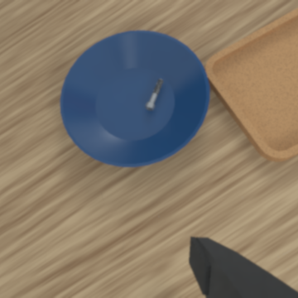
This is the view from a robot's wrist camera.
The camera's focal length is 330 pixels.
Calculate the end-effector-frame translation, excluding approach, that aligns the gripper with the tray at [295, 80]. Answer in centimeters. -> Right by 18 cm, up by 8 cm.
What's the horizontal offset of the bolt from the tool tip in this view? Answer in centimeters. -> Right by 5 cm.
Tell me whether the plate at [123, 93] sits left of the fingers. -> No.
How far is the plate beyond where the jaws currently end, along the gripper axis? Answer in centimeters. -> Around 21 cm.
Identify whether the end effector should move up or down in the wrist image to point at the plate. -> Up.
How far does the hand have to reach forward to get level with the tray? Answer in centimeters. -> Around 19 cm.
